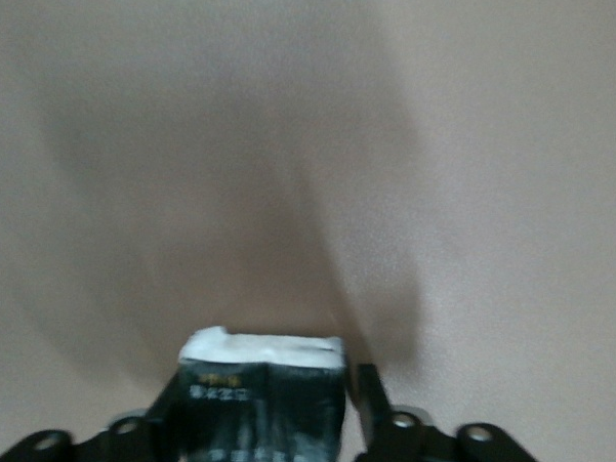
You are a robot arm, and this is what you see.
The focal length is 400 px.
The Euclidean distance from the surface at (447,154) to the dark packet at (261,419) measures 105 millimeters.
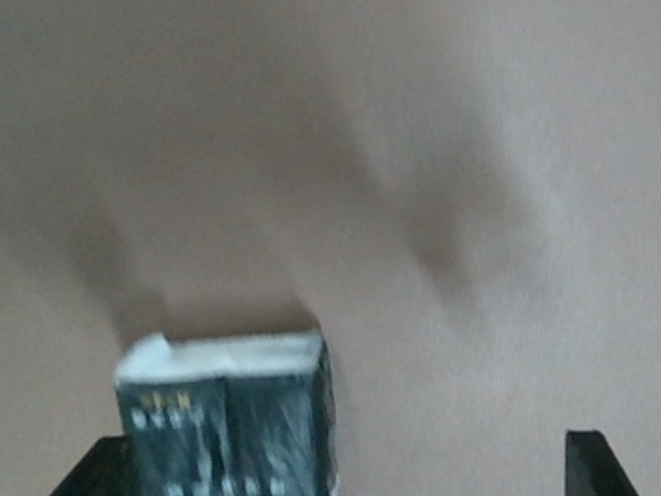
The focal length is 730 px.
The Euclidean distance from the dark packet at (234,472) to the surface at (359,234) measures 69 millimeters.
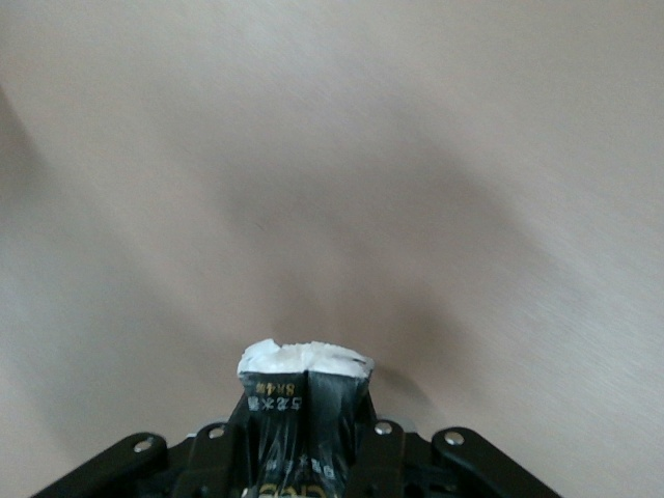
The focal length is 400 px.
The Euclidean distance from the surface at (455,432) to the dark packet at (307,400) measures 44 millimeters.
